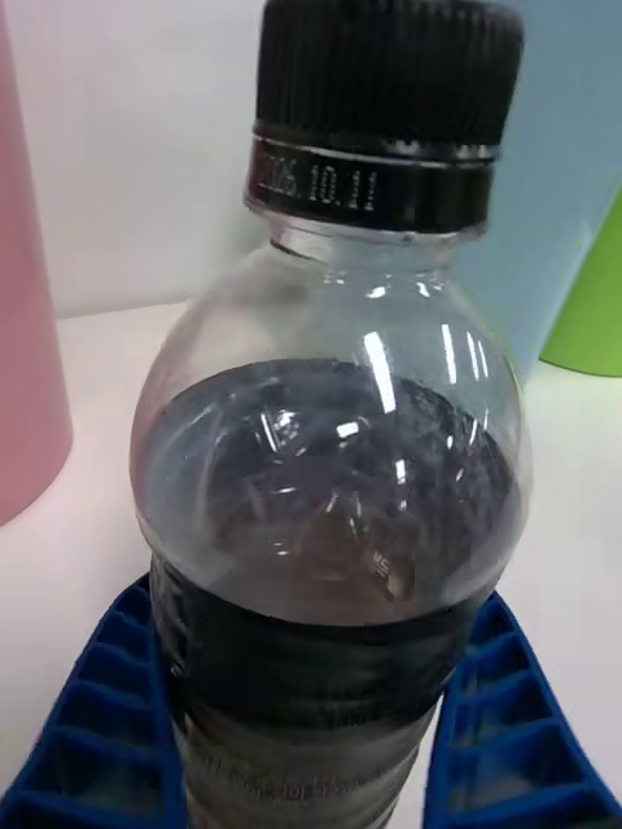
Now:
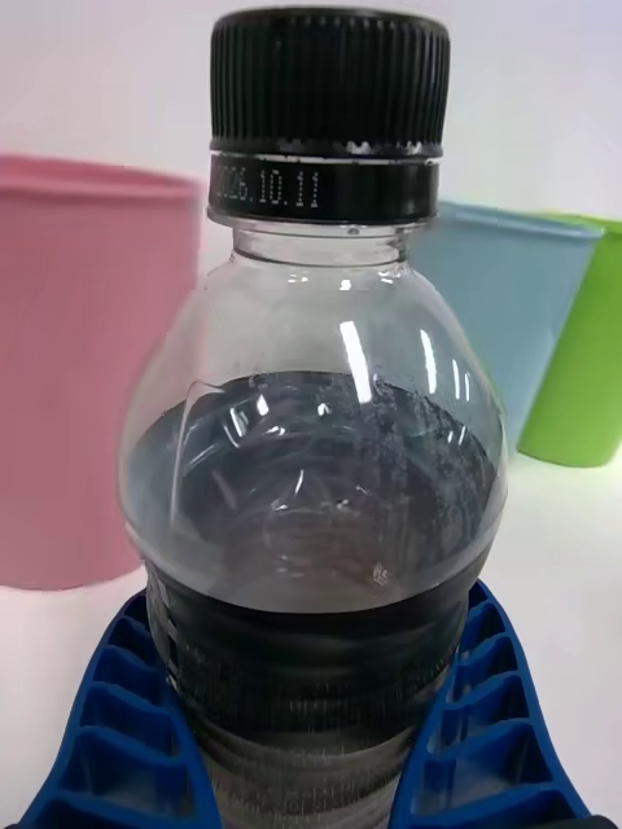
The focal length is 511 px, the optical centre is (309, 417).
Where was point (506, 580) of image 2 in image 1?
[531, 540]
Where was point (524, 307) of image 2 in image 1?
[587, 113]
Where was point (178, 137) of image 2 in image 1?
out of view
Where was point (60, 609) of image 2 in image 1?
out of view
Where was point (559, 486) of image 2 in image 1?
[590, 402]
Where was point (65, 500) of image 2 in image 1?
out of view
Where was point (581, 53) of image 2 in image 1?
out of view
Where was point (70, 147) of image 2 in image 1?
out of view
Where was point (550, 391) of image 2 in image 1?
[586, 275]
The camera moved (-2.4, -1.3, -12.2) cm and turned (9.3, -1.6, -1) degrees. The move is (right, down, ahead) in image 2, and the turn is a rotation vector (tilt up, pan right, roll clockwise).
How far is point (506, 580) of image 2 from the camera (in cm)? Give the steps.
Match in image 1: (531, 540)
Lens distortion: small
Without the rotation = (531, 540) rotated by (-9.3, 1.6, 1) degrees = (558, 639)
Shift in y = 639 − 580 = 59 px
Pixels from centre = 639 − 417 = 222 px
Depth = (focal length × move down − pixels from centre × move ahead) / shift = (511 × (-1.3) − 222 × (-12.2)) / 59 = (-664.3 − (-2708.4)) / 59 = 2044.1 / 59 = 34.6 cm
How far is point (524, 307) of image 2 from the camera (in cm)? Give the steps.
Match in image 1: (587, 113)
Lens distortion: small
Without the rotation = (587, 113) rotated by (-9.3, 1.6, 1) degrees = (588, 217)
Shift in y = 217 − 307 = -90 px
Pixels from centre = 217 − 417 = -200 px
Depth = (focal length × move down − pixels from centre × move ahead) / shift = (511 × (-1.3) − (-200) × (-12.2)) / (-90) = (-664.3 − 2440) / (-90) = -3104.3 / (-90) = 34.5 cm
